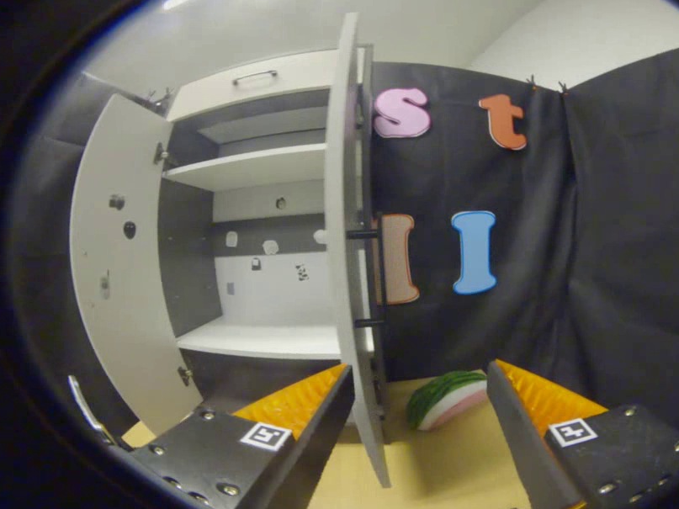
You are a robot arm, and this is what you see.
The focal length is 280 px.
How much deeper does point 240,286 sit in the image than point 338,313 in centimeters?
Answer: 59.4 centimetres
Quick sanity check: point 543,305 more than 51 centimetres out from the camera? (yes/no)
Answer: Yes
What's the depth to point 413,232 in centimeters?
Answer: 83.7 centimetres
Which would the camera see as farther away: point 547,350 or point 585,210?
Answer: Point 547,350
please estimate depth for point 461,102
(in centimeters)
Answer: 77.7 centimetres
How far are point 338,313 and point 585,210 from each other in centimeters?
Answer: 103.5 centimetres
If I drew a straight line from point 461,102 to point 240,286, how long would it be in centimeters?
Answer: 105.8 centimetres
